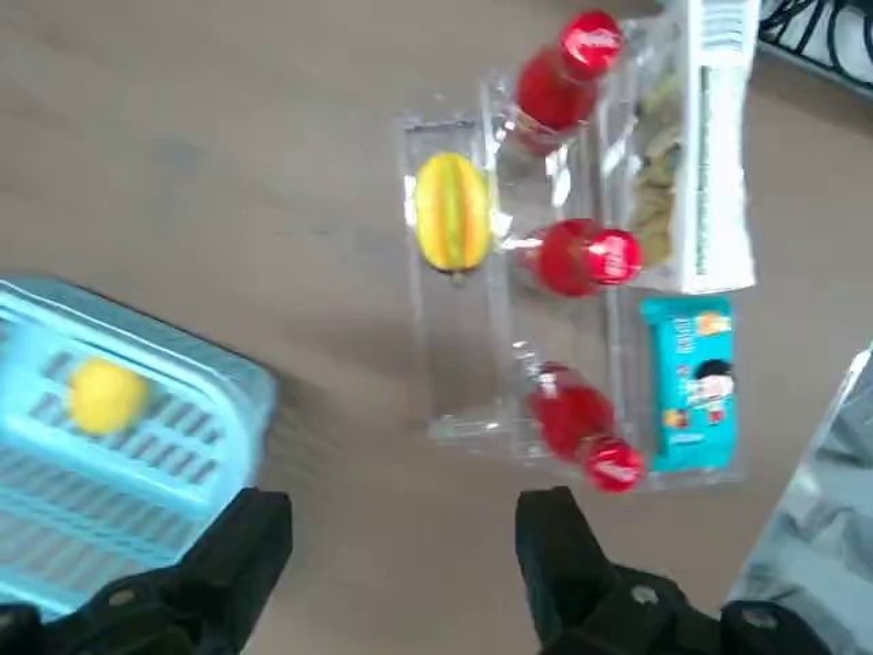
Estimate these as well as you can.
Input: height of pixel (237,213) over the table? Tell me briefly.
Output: Relative to the table, the height of pixel (237,213) is 0.0 cm.
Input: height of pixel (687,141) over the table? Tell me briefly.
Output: Measured up from the table, pixel (687,141) is at 24.2 cm.
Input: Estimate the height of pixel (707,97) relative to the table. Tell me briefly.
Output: Measured up from the table, pixel (707,97) is at 24.9 cm.
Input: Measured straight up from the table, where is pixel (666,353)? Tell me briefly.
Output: Relative to the table, the height of pixel (666,353) is 18.7 cm.
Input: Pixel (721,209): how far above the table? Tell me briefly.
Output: Relative to the table, the height of pixel (721,209) is 25.2 cm.
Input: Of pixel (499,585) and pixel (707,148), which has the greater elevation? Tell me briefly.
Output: The one that's higher is pixel (707,148).
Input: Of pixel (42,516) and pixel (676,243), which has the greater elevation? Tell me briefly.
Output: The one that's higher is pixel (676,243).
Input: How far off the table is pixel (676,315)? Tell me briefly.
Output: Relative to the table, the height of pixel (676,315) is 18.5 cm.
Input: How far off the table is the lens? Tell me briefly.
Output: The lens's height over the table is 52.5 cm.
